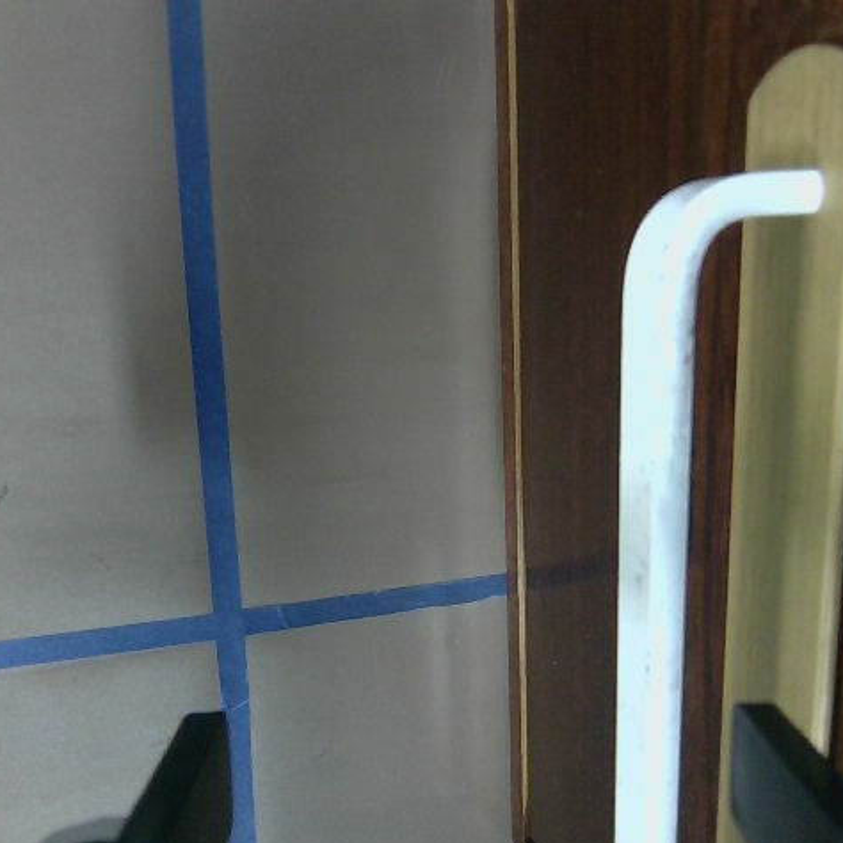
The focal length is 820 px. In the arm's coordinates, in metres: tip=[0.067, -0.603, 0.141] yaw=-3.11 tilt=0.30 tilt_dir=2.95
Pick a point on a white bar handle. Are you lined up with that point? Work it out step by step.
White bar handle: pixel (657, 532)
Going straight down, the gripper lands at: (330, 523)
Error right in the picture ≈ 0.030 m
Error up in the picture ≈ 0.040 m
Picture right, in the arm's axes = (cos(yaw), sin(yaw)) = (cos(-3.11), sin(-3.11)) = (-1.000, -0.032)
Picture up, in the arm's axes = (-sin(yaw), cos(yaw)) = (0.032, -1.000)
Move = error right × picture right + error up × picture up = 0.030 × (-1.000, -0.032) + 0.040 × (0.032, -1.000) = (-0.029, -0.041) m
Goal = tip + move = (0.067, -0.603) + (-0.029, -0.041) = (0.038, -0.644) m
Distance to move = √((-0.029)² + (-0.041)²) = 0.050 m
Lined up (within 0.02 m)? 0.050 ≥ 0.02, so no
